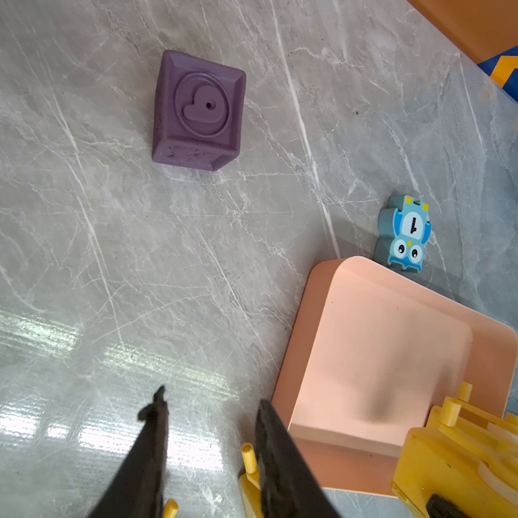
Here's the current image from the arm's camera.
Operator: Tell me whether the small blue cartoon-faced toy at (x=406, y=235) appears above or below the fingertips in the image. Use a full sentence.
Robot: The small blue cartoon-faced toy at (x=406, y=235) appears above the fingertips in the image.
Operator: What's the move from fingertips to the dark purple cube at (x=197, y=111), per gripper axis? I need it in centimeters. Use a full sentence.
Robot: In gripper coordinates, the offset from the fingertips to the dark purple cube at (x=197, y=111) is 1.2 centimetres left, 7.5 centimetres up and 15.1 centimetres forward.
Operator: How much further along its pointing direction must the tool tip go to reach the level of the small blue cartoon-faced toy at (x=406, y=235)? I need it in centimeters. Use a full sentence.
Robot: Only counting the approach direction, the small blue cartoon-faced toy at (x=406, y=235) is forward of the fingertip plane by 21.2 centimetres.
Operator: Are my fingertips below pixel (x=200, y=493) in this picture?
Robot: No.
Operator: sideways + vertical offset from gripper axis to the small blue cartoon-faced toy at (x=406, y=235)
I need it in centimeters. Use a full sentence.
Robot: In the gripper's frame, pointing the fingers straight at the small blue cartoon-faced toy at (x=406, y=235) calls for a shift of 19.4 centimetres right and 3.7 centimetres down.
